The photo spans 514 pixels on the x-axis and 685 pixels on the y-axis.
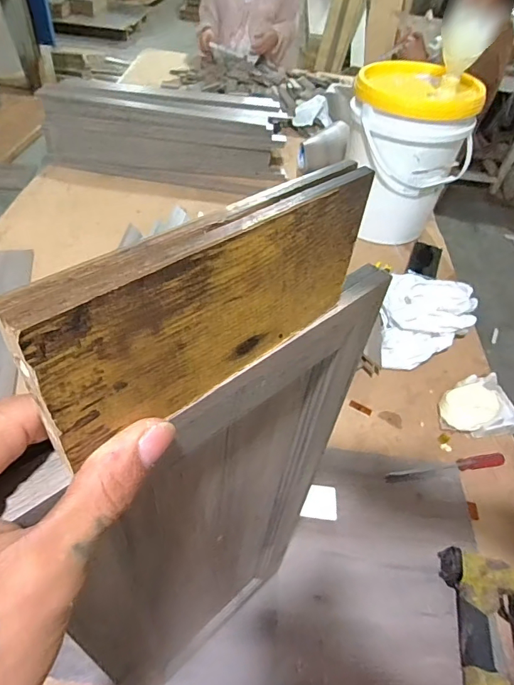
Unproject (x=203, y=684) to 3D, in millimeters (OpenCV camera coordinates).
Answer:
(-68, 427, 554)

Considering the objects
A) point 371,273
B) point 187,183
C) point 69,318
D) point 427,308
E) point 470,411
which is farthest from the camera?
point 187,183

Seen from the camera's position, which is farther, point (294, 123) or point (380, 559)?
point (294, 123)

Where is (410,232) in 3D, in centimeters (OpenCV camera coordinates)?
(44.0, -31.7, 126.8)

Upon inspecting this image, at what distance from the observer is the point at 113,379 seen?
0.466 ft

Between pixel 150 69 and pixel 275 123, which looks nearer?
pixel 275 123

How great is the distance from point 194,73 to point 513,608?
2.09 m

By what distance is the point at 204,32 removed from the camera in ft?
6.32

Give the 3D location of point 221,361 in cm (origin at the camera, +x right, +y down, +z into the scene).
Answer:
(-1.5, 0.8, 18.5)

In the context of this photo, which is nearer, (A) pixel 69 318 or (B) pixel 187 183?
(A) pixel 69 318

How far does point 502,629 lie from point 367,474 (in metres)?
0.27

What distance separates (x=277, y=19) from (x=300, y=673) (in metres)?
2.38

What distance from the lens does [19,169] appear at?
2.15 meters

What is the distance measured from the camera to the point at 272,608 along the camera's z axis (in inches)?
24.15

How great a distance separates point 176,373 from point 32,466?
62mm

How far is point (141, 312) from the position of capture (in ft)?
0.44

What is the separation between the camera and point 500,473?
817 millimetres

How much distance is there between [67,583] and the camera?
0.14m

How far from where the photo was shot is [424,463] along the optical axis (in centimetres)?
78.5

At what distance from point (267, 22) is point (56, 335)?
238.9cm

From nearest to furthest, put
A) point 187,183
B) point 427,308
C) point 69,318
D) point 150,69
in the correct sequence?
point 69,318, point 427,308, point 187,183, point 150,69

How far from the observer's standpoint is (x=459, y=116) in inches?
40.87

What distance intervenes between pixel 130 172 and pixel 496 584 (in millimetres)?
1367
